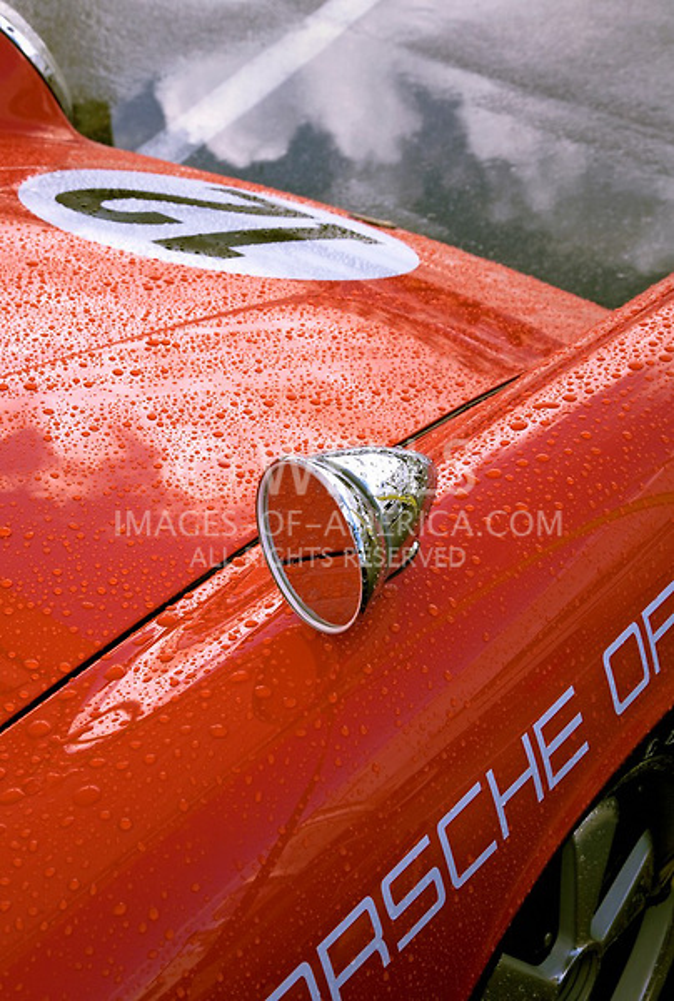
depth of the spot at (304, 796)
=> The spot at (304, 796) lies at roughly 839 millimetres from the camera.
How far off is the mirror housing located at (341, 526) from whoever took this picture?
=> The mirror housing located at (341, 526) appears at a camera distance of 833 millimetres.
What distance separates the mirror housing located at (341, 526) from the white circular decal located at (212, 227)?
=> The distance from the mirror housing located at (341, 526) to the white circular decal located at (212, 227) is 661 millimetres.
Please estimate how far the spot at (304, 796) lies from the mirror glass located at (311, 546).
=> The segment joining the spot at (304, 796) and the mirror glass located at (311, 546) has a length of 144 millimetres.
